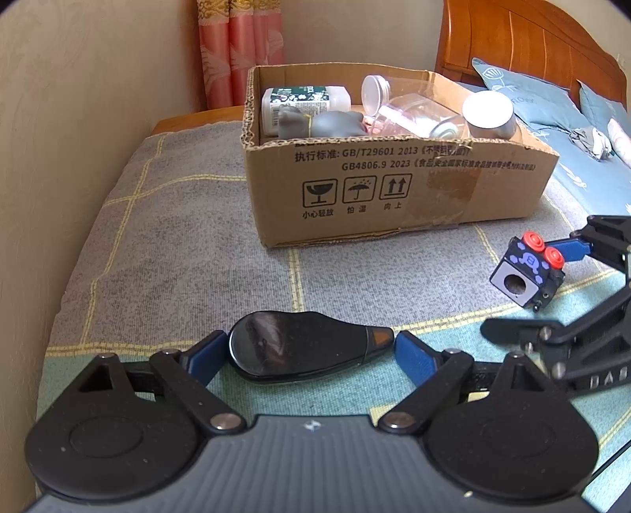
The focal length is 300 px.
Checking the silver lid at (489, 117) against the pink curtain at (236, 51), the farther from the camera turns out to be the pink curtain.
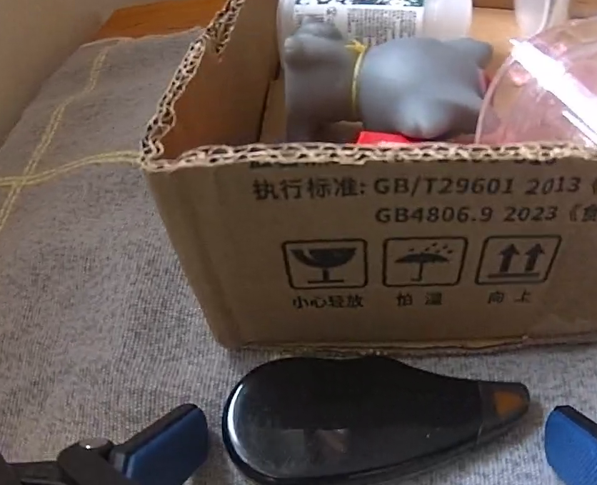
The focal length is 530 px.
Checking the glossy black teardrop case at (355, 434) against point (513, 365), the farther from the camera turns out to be point (513, 365).
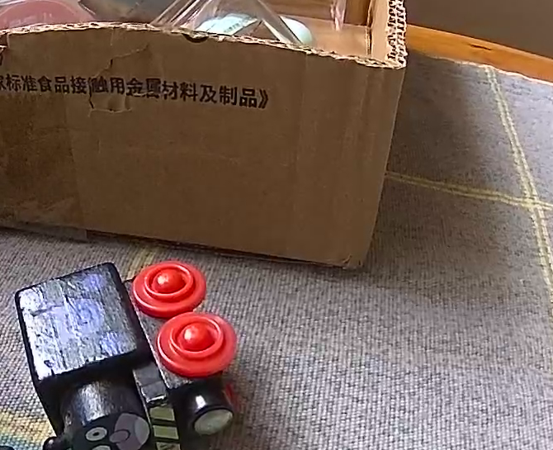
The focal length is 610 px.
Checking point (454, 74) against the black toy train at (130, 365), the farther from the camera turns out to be point (454, 74).
